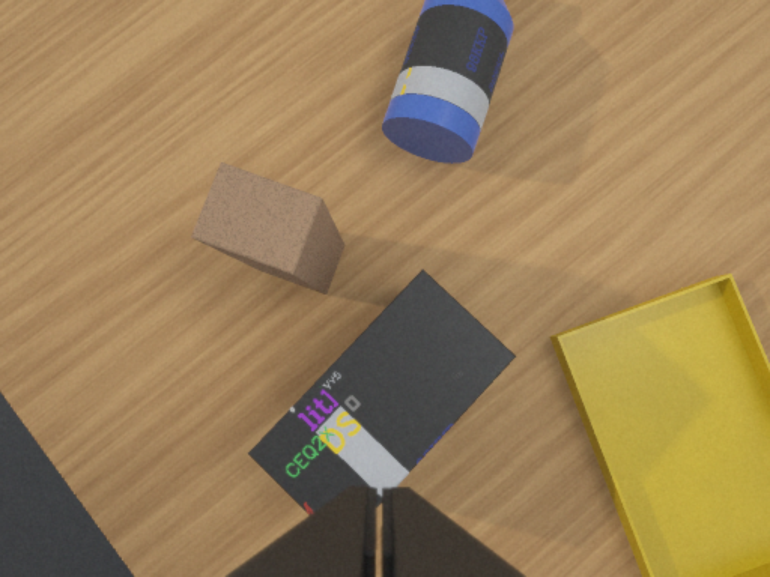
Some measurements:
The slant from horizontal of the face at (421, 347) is 0°.
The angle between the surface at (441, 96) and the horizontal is 2°.
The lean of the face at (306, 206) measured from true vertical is 90°.
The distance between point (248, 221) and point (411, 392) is 11.1 centimeters.
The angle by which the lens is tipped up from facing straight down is 5°.
